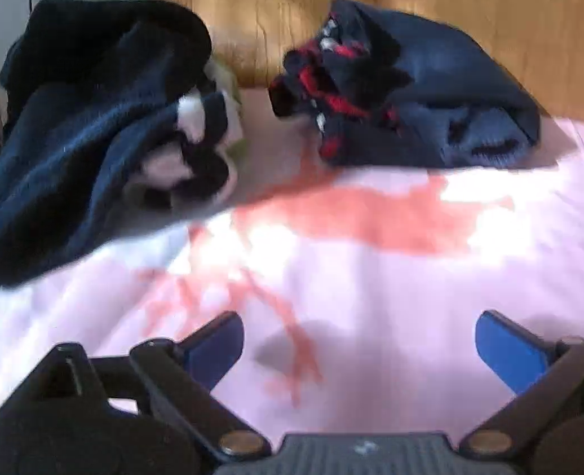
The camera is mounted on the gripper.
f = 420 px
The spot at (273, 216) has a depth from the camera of 7.3 inches.
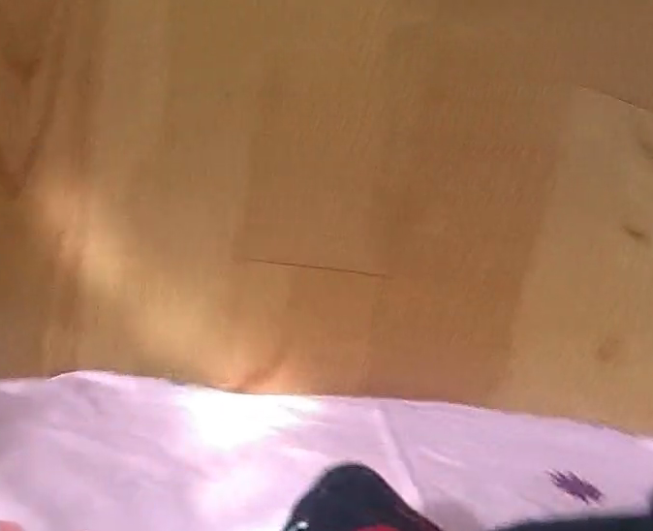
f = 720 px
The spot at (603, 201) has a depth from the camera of 17.6 inches.
